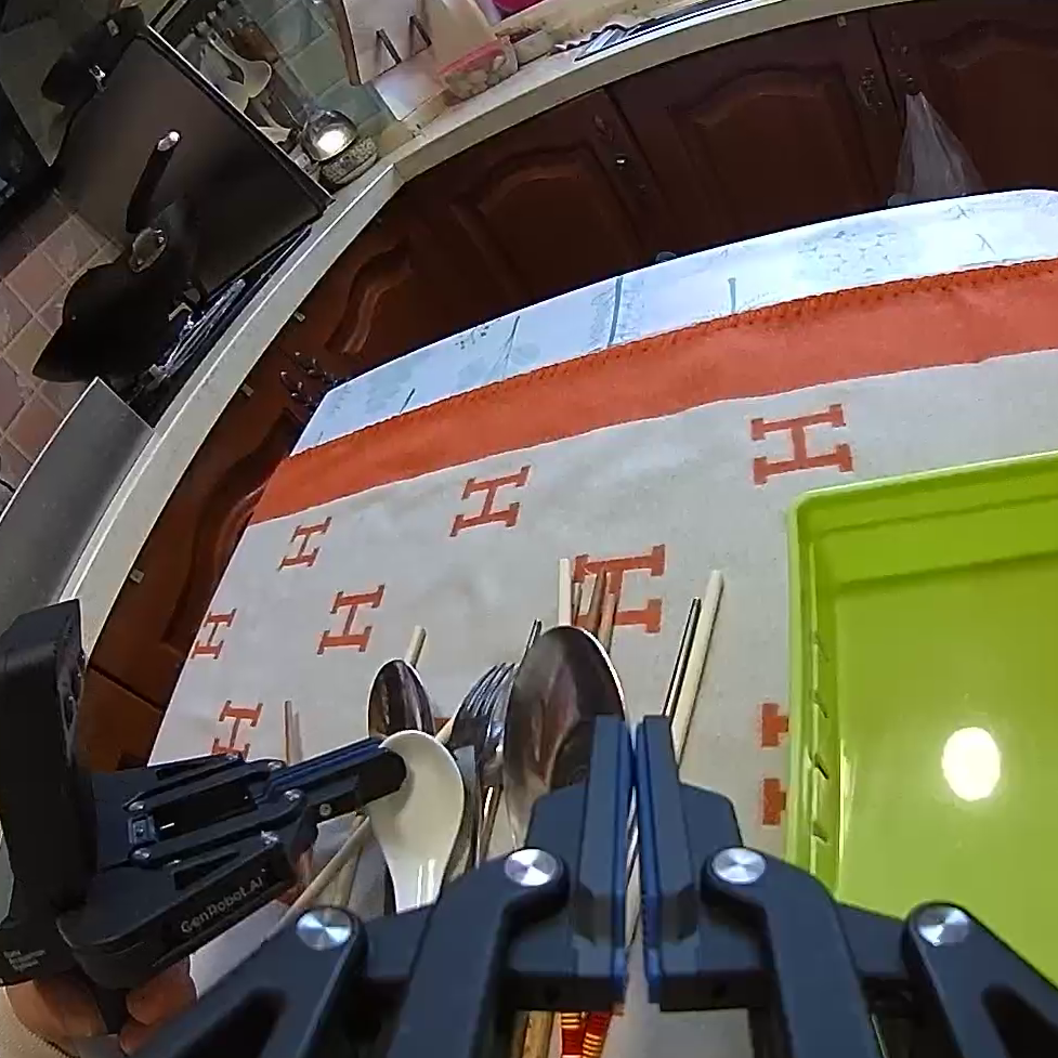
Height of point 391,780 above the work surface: 30 mm
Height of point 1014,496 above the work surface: 32 mm
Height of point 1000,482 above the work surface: 38 mm
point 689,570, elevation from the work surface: 0 mm
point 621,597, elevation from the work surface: 0 mm
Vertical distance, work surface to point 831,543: 27 mm
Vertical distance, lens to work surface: 214 mm
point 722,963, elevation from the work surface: 135 mm
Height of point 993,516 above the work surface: 25 mm
